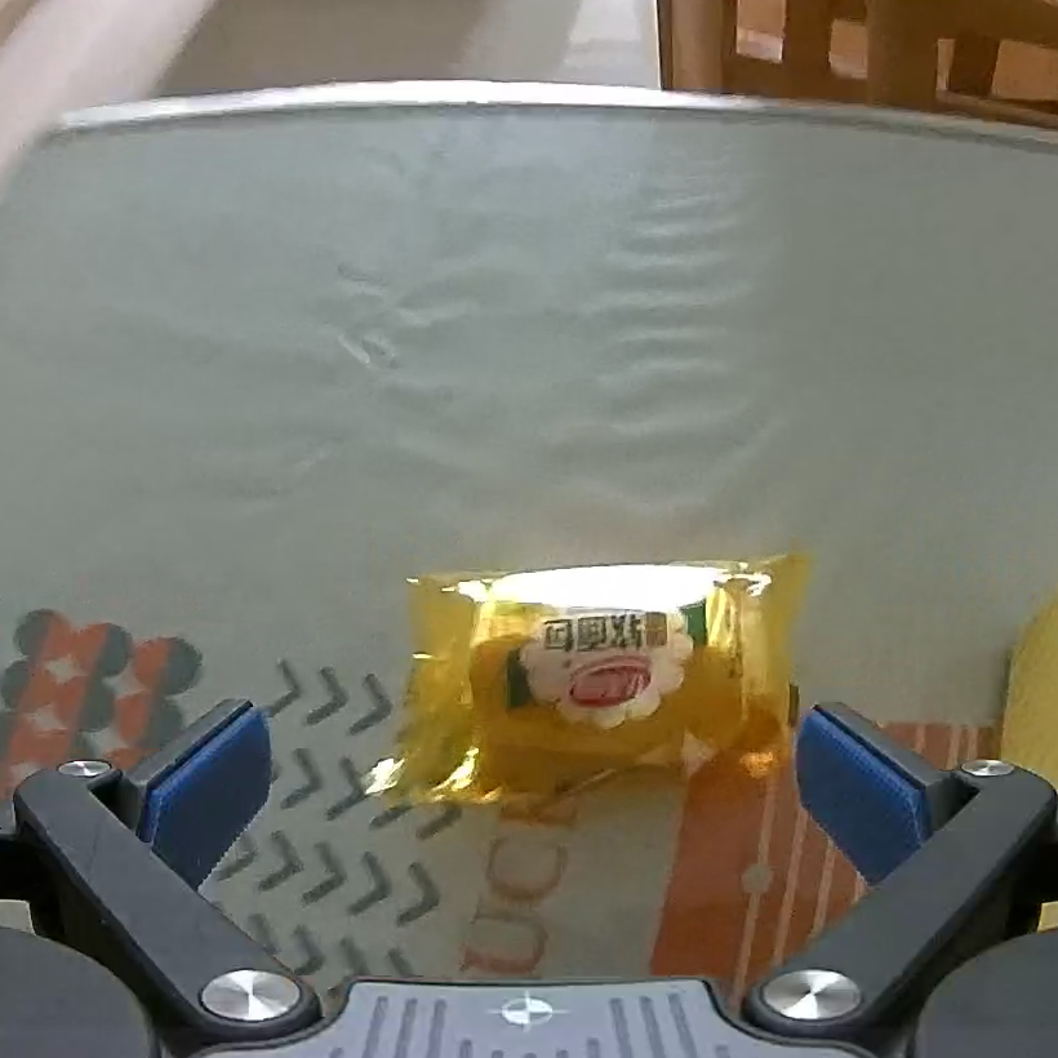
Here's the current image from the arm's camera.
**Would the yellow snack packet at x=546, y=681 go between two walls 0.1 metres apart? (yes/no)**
Yes

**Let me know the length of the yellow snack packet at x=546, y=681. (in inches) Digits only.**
3.9

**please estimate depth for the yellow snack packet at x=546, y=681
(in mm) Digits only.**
230

